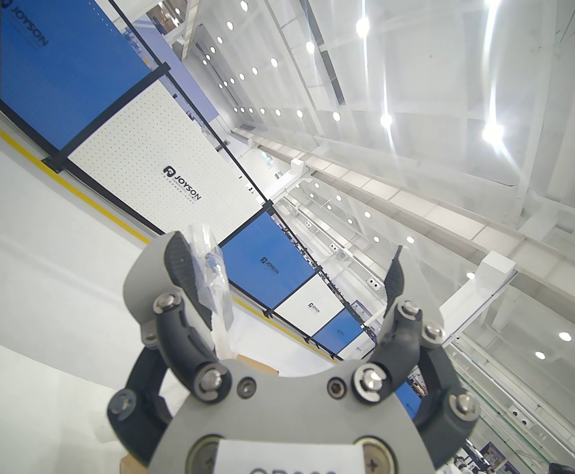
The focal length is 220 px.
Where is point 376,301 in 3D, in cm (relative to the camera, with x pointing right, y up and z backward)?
(411.5, -324.3, -1065.2)

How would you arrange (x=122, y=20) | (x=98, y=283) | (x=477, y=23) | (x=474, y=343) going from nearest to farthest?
1. (x=98, y=283)
2. (x=122, y=20)
3. (x=477, y=23)
4. (x=474, y=343)

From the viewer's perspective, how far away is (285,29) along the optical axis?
9.209 m

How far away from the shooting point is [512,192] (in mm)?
6639

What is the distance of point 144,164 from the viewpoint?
5.941 ft

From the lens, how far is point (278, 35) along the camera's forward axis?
31.852 ft

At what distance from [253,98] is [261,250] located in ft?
52.874

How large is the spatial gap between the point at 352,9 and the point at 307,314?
382.12 inches

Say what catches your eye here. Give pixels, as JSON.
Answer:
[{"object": "small clear plastic bag", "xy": [213, 273]}]

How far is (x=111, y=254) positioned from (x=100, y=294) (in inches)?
15.32

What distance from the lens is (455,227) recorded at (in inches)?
307.92

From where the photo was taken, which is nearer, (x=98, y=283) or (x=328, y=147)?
(x=98, y=283)

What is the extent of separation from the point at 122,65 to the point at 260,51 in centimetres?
1346.8

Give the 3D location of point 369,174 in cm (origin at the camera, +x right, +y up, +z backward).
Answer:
(407.6, 338.9, -1158.2)

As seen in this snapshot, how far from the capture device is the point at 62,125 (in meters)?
1.464

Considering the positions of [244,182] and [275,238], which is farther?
[275,238]

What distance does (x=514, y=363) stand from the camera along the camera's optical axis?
897.9 cm

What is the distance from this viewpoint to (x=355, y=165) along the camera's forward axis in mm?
11948
